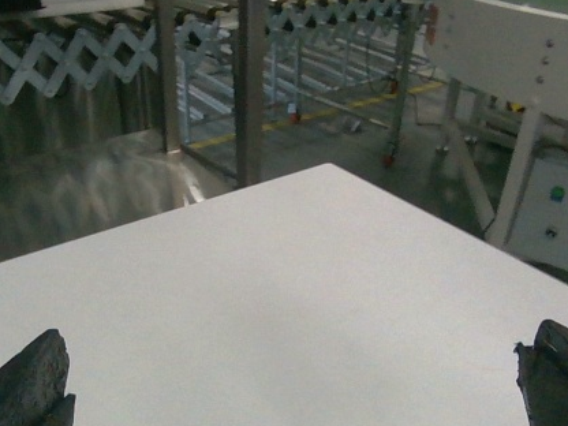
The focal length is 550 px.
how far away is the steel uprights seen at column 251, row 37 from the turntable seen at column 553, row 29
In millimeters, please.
807mm
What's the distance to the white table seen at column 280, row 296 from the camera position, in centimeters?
51.5cm
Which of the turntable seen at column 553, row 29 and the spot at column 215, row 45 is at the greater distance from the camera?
The spot at column 215, row 45
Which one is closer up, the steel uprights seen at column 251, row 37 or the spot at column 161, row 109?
The steel uprights seen at column 251, row 37
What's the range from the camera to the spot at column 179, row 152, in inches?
57.9in
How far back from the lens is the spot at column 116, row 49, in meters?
1.513m
